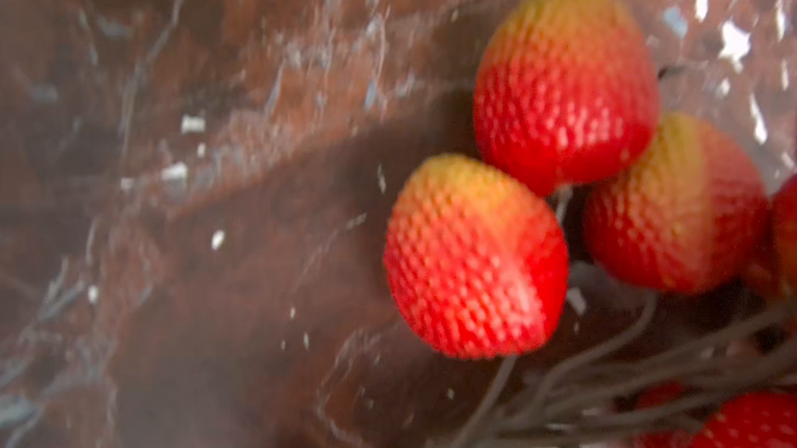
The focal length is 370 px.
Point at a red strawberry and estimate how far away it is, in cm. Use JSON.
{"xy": [474, 242], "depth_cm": 7.2}
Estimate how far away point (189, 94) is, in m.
0.086
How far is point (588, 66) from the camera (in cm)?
7.0
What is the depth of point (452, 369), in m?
0.102
